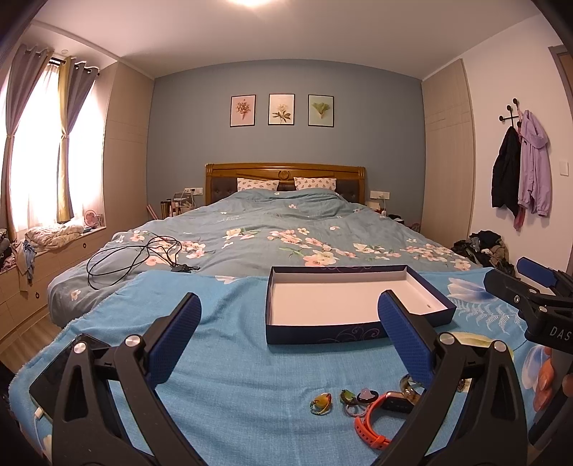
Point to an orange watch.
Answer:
(372, 425)

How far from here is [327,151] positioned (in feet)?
7.75

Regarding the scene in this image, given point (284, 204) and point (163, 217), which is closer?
point (284, 204)

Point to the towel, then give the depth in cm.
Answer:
[233,358], 22.5 cm

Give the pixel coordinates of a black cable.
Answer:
(143,258)

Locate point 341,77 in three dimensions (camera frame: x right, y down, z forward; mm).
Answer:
(631, -1848, 2138)

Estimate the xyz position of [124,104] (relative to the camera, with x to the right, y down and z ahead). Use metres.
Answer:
(-1.919, -1.473, 1.712)

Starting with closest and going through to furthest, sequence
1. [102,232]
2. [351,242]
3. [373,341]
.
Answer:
[373,341], [351,242], [102,232]

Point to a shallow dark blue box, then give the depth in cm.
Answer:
[322,332], 25.4 cm

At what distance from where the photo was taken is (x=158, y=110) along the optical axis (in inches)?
88.39

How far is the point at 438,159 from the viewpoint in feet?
6.75

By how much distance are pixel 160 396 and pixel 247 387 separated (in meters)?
0.10

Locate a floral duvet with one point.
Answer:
[287, 233]

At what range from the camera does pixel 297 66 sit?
83.47 inches

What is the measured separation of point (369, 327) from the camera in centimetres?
25.5

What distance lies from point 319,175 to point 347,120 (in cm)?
76.2

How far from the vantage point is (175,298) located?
33.7cm

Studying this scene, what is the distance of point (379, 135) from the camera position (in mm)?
2292

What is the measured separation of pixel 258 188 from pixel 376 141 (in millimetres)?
1487

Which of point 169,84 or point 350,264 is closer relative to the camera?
point 350,264

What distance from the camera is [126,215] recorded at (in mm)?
2125

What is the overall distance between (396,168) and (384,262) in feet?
6.85
